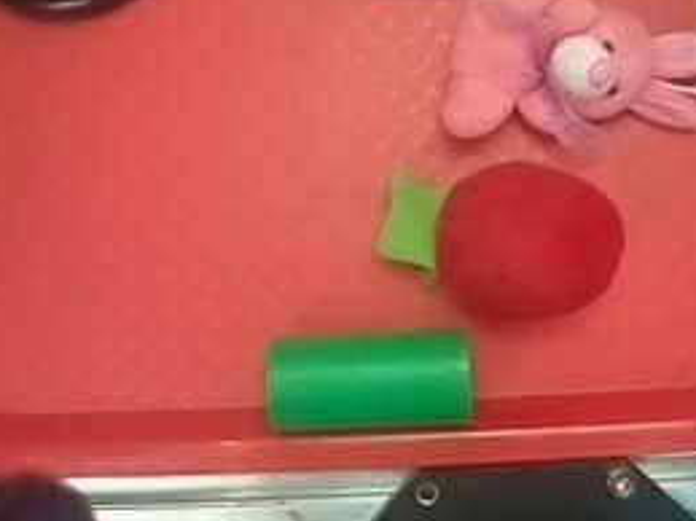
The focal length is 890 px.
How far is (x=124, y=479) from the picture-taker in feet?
0.960

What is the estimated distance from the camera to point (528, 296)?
261 millimetres

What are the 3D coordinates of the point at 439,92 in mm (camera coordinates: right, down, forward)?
(29, -55, 287)

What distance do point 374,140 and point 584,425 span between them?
0.367 feet

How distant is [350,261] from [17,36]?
5.25 inches

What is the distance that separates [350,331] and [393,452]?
4.0 cm

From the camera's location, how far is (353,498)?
28.9cm

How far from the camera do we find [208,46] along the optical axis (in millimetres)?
294

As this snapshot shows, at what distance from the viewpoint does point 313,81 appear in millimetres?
290

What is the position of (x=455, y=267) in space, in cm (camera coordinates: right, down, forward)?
(3.2, 0.2, 26.8)

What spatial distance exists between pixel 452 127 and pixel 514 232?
0.043 m

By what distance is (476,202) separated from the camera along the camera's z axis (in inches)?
10.37

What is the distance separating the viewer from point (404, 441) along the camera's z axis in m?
0.275

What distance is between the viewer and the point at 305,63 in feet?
0.954

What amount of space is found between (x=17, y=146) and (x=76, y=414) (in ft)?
0.292

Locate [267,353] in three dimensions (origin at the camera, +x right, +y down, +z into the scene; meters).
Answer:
(-0.026, 0.030, 0.291)

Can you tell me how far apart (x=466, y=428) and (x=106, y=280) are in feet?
0.408

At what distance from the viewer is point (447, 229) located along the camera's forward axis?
0.884 ft
